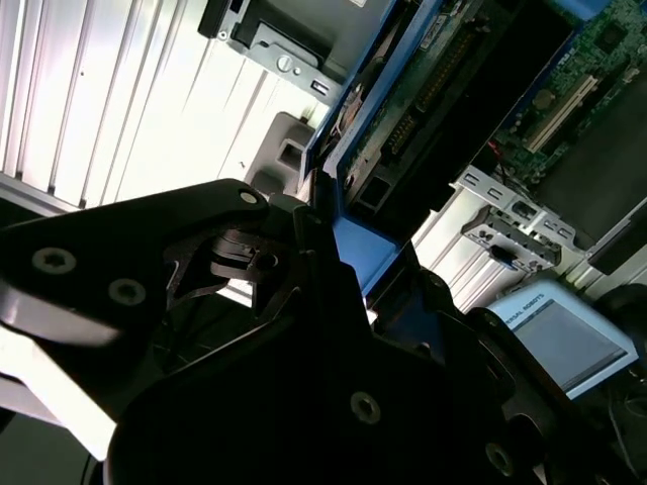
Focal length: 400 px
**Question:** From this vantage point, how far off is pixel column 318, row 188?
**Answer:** About 14.7cm.

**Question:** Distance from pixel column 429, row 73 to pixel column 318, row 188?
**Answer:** Roughly 5.3cm in a straight line.

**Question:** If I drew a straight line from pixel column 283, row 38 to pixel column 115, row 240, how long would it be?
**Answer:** They're about 21.3cm apart.

